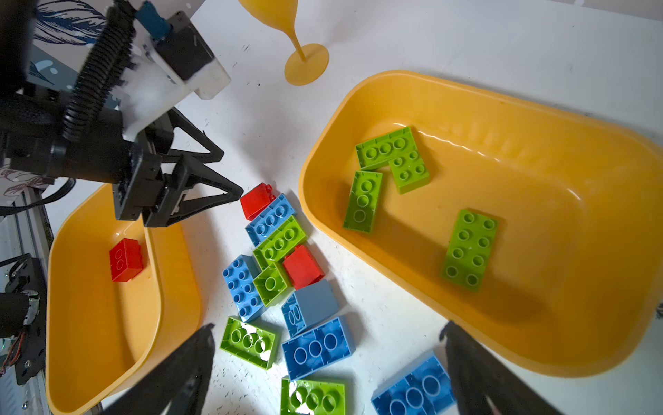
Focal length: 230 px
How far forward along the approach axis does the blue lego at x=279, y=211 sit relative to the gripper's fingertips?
19.5 cm
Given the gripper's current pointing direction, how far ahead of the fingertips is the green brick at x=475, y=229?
11.6 cm
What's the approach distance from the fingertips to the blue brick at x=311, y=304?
9.6 cm
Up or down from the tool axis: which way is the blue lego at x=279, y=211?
down
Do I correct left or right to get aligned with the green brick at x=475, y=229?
right
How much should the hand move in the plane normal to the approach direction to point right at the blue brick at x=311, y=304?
1.6 cm to the left; 9.2 cm down
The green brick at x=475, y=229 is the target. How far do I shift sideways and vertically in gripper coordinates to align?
13.3 cm to the right; 2.7 cm down
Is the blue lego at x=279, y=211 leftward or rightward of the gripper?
left
